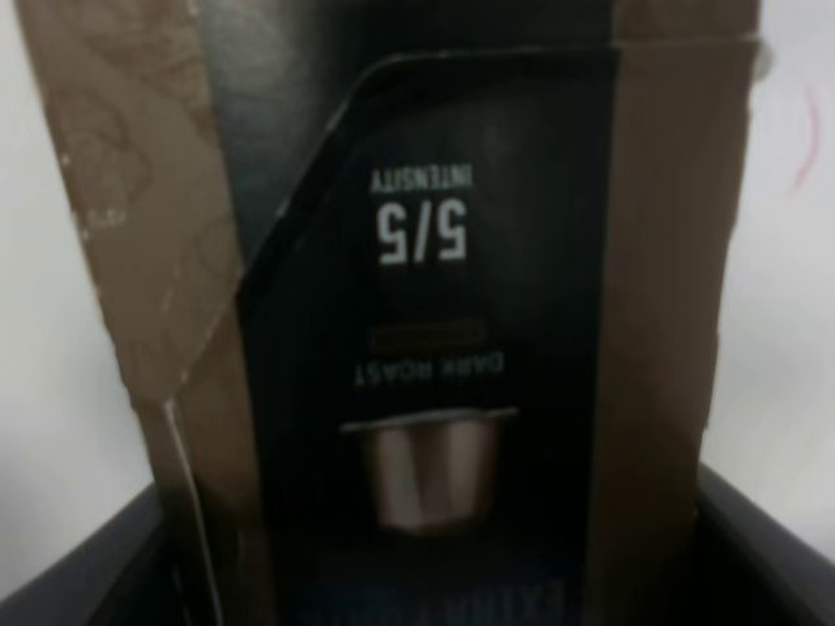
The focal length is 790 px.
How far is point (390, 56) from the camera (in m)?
0.074
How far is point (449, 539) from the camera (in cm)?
9.4
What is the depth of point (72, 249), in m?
0.190
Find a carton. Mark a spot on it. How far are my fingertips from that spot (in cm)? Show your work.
Where the fingertips would meet: at (436, 511), depth: about 12.0 cm
Carton: at (405, 241), depth: about 8.1 cm
Forward = object depth - fingertip depth = 8.1 - 12.0 = -3.9 cm
Right of the fingertips: about -0.4 cm
Down from the fingertips: about -3.7 cm
Total distance = sqrt(forward^2 + right^2 + down^2) = sqrt((-3.9)^2 + (-0.4)^2 + (-3.7)^2) = 5.4 cm
